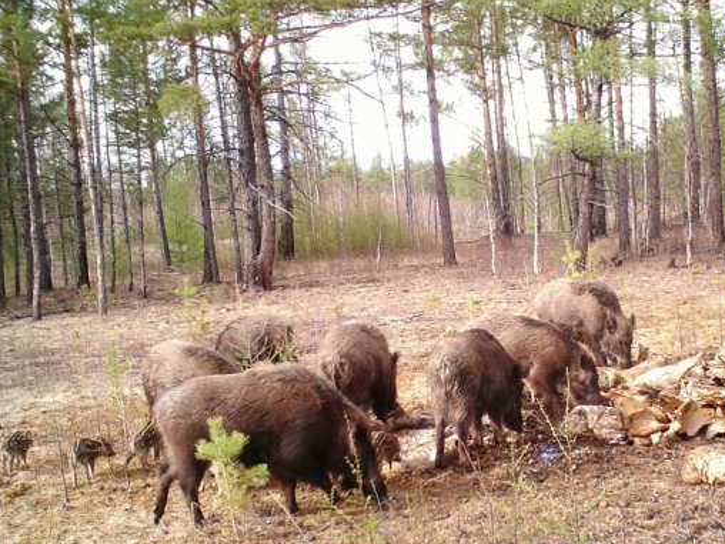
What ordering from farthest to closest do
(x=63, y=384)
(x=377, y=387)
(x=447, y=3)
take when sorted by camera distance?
(x=447, y=3) → (x=63, y=384) → (x=377, y=387)

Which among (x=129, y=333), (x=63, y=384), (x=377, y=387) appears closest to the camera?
(x=377, y=387)

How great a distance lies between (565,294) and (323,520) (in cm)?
480

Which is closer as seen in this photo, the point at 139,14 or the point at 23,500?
the point at 23,500

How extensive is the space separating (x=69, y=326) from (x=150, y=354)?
7847 millimetres

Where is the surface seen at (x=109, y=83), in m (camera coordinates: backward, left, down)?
(-16.96, 5.52, -4.12)

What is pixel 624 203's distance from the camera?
55.3 feet

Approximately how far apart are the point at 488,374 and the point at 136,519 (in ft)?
8.45

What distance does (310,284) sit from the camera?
53.0 ft

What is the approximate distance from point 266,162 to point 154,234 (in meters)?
14.1

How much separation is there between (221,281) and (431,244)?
6.15m

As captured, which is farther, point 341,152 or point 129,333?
point 341,152

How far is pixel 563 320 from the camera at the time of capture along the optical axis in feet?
26.0

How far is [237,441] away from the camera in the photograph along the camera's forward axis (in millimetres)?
3680

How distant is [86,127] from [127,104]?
7801 mm

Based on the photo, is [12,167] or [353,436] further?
[12,167]

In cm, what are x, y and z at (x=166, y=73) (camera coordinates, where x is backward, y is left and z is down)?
(-1664, 422, -431)

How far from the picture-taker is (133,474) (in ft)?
18.2

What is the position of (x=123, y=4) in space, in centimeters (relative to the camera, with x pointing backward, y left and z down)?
(-1336, 407, -459)

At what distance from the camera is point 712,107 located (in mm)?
14580

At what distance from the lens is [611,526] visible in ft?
11.7

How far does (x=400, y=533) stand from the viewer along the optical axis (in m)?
3.92

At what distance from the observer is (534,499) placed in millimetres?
4086
